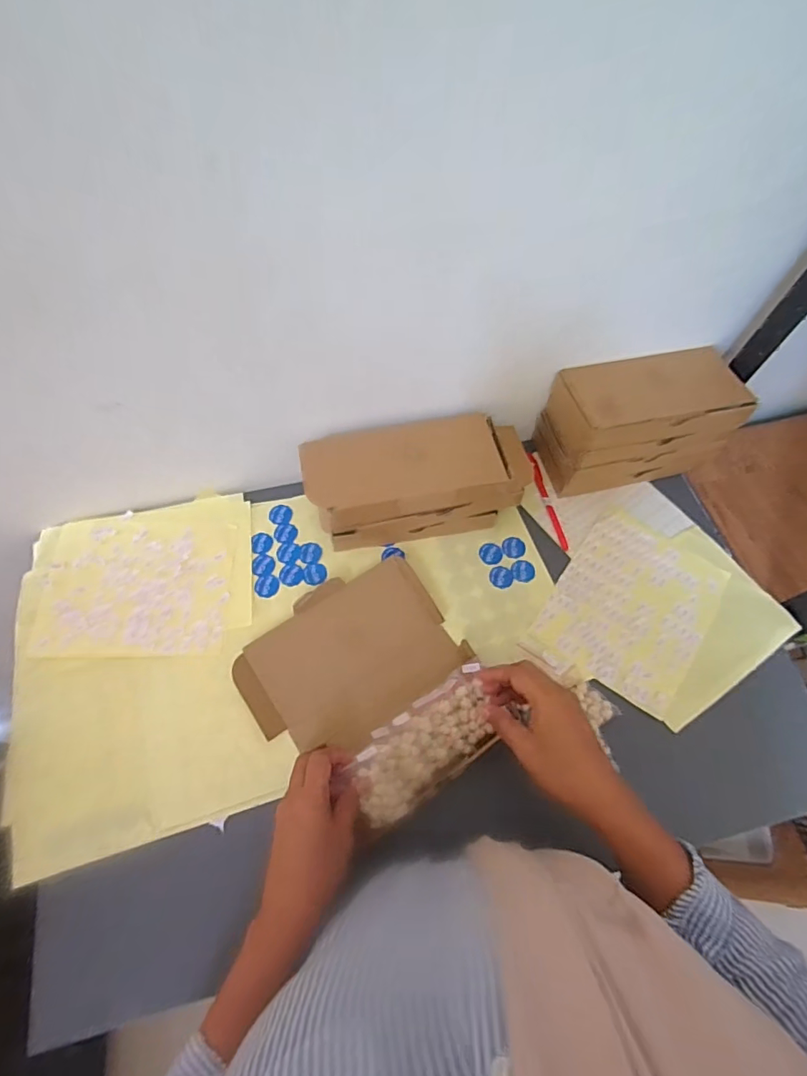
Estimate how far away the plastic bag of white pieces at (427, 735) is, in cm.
48.6
